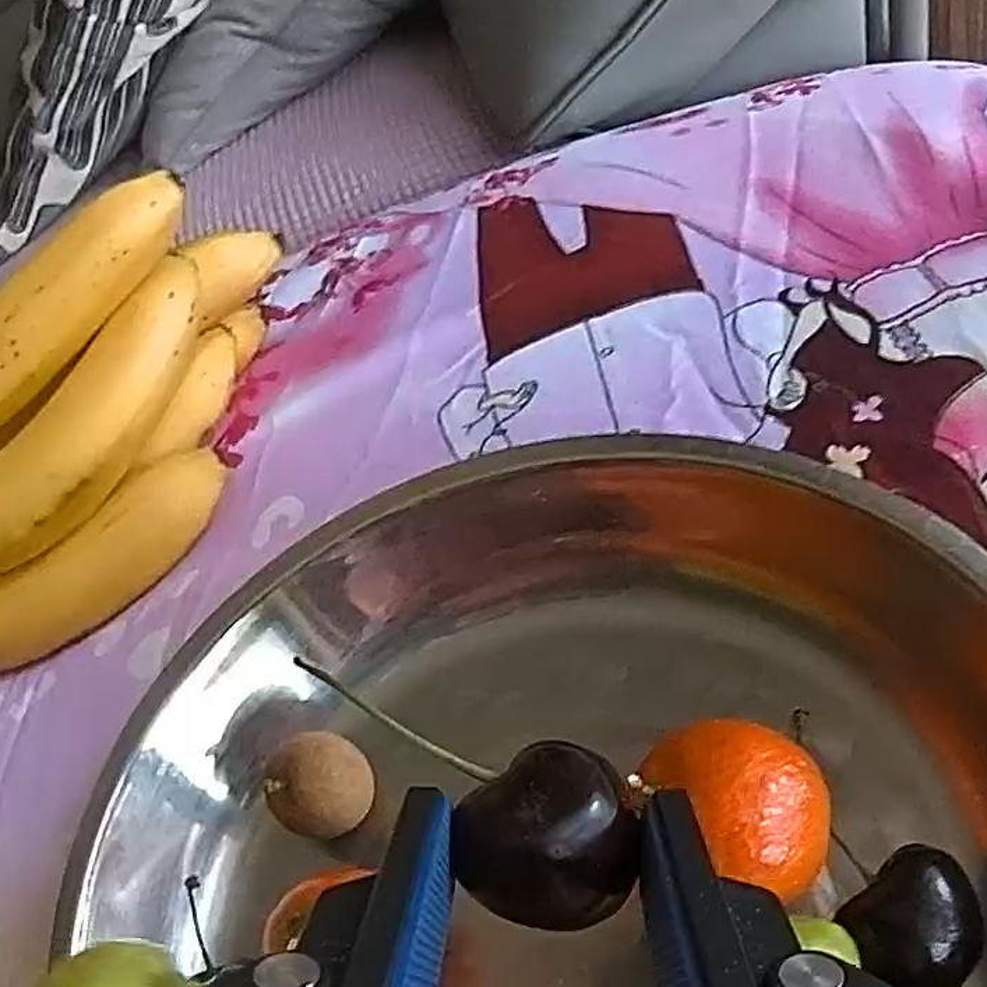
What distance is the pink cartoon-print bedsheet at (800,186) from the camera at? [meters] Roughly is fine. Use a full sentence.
The z-distance from the camera to the pink cartoon-print bedsheet at (800,186) is 0.30m.
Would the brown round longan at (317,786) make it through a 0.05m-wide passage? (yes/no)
Yes.
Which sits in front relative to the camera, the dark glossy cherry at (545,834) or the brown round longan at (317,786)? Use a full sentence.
Comparing the dark glossy cherry at (545,834) with the brown round longan at (317,786), the nearer to the camera is the dark glossy cherry.
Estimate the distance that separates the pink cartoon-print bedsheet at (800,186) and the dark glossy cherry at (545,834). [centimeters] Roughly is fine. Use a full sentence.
The dark glossy cherry at (545,834) lies at a distance from the pink cartoon-print bedsheet at (800,186) of about 29cm.
